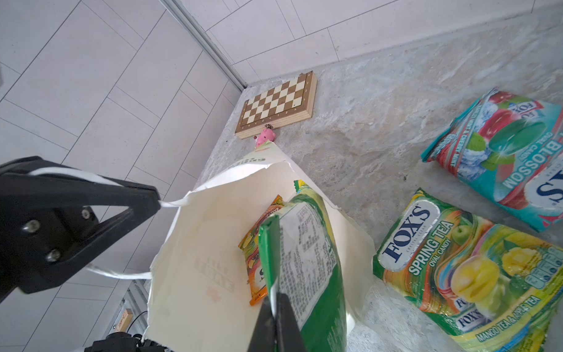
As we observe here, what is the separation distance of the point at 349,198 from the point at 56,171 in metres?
0.354

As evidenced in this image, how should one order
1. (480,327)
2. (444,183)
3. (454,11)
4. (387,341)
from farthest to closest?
(454,11), (444,183), (387,341), (480,327)

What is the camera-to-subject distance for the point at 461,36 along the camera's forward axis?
0.390 m

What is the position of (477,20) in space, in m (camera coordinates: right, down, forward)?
(0.342, -0.253, 0.393)

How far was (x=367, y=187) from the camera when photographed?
0.357 m

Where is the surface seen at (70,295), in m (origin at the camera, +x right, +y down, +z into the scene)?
(-0.577, 0.305, 0.527)

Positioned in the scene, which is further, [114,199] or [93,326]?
[93,326]

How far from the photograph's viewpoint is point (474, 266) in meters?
0.225

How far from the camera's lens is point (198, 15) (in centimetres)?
64.2

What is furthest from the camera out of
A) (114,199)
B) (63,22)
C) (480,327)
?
(63,22)

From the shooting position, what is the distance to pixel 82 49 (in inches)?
20.10

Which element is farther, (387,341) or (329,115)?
(329,115)

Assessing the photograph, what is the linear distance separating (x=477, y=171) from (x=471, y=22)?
302 millimetres

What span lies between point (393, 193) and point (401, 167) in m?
0.044

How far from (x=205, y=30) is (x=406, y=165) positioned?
2.301 feet

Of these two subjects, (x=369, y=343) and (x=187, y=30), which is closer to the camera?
(x=369, y=343)

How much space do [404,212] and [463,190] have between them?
0.079 m

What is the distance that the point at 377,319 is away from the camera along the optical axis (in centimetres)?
26.6

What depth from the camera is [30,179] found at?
0.110 metres

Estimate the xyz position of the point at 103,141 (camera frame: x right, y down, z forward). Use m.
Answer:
(-0.486, -0.087, 0.556)

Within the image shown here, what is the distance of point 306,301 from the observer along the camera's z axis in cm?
8.9

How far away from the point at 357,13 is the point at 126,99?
61.9cm

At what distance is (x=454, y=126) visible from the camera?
29.9 centimetres
